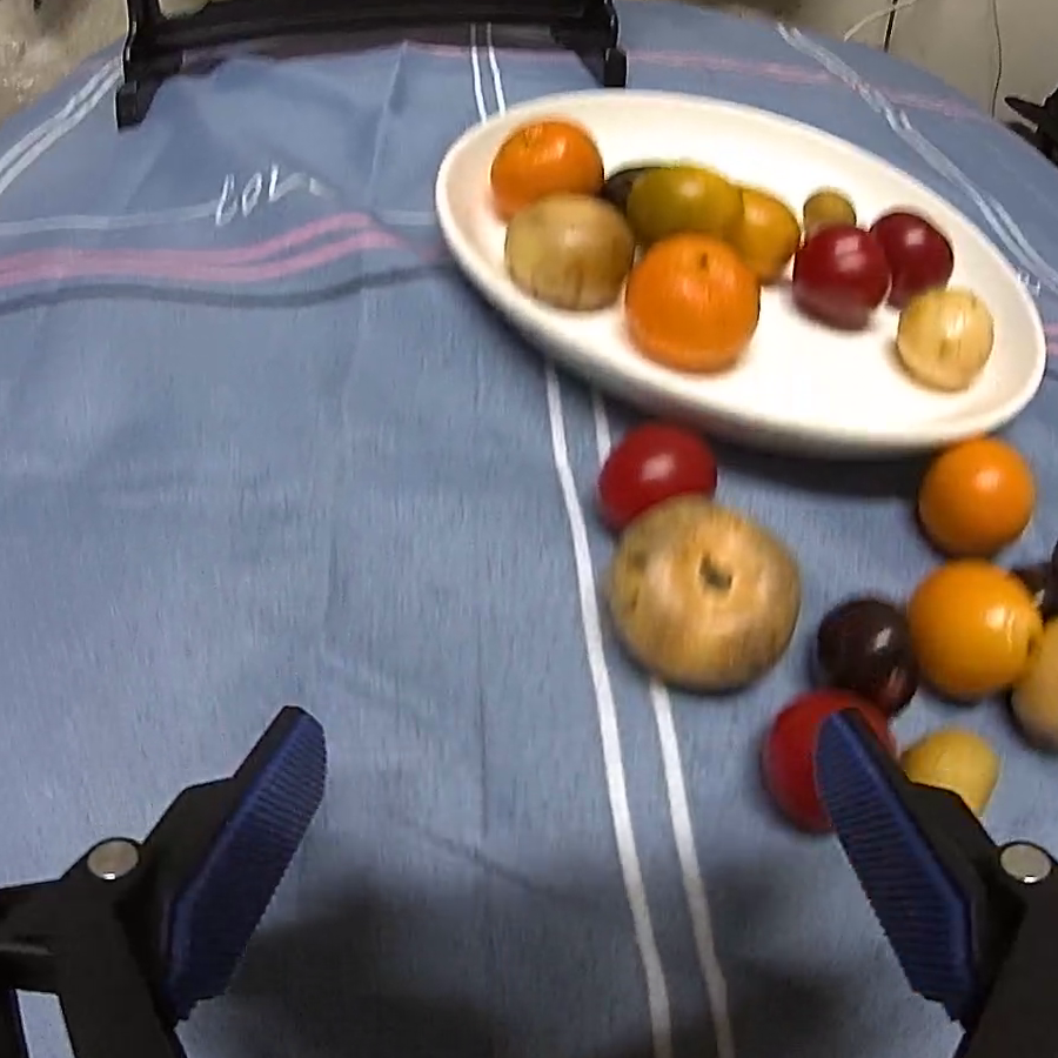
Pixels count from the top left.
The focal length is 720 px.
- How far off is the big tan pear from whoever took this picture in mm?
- 155 millimeters.
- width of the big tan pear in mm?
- About 46 millimeters, judging by the image.
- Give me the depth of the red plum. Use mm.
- Looks like 141 millimeters.
